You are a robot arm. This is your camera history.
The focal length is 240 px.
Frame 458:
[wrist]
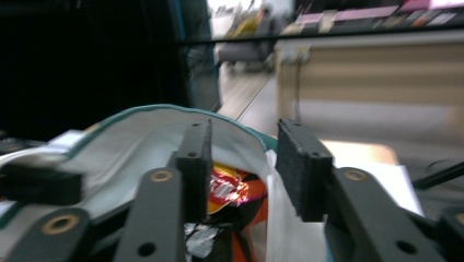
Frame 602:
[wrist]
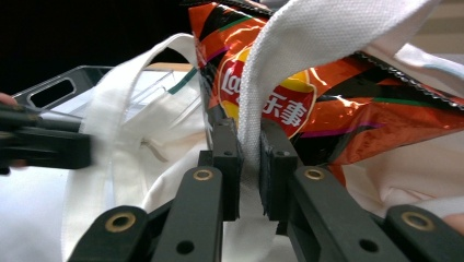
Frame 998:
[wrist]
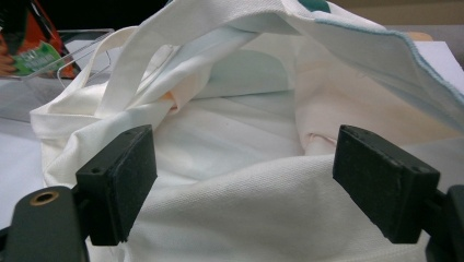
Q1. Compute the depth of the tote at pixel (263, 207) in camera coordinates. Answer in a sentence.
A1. The depth at the tote at pixel (263, 207) is 0.12 m.

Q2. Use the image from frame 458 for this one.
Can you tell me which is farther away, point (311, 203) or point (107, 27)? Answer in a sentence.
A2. Of point (311, 203) and point (107, 27), the one farther from the camera is point (107, 27).

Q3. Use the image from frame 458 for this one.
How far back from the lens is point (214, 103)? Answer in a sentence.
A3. Along the camera's viewing axis, point (214, 103) is 2.19 m out.

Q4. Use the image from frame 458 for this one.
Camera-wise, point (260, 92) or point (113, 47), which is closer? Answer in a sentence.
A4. Comparing how far point (260, 92) and point (113, 47) are from the camera, the nearer is point (113, 47).

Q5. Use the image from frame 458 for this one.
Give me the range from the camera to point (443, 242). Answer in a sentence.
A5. Point (443, 242) is at a depth of 0.06 m.

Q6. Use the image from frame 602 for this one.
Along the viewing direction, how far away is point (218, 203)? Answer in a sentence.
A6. Point (218, 203) has a depth from the camera of 0.06 m.

